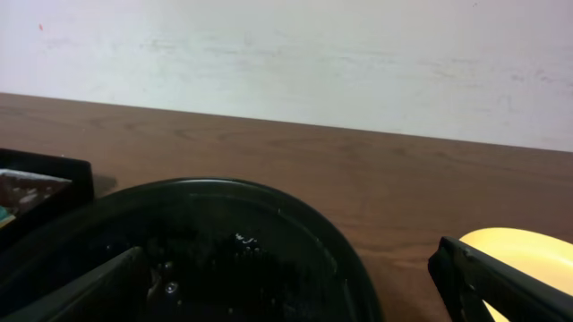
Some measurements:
The side-to-side move that centers the gripper on the yellow plate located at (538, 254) is 26.9 cm right.
To be level with the yellow plate, the gripper must still advance 16.6 cm.
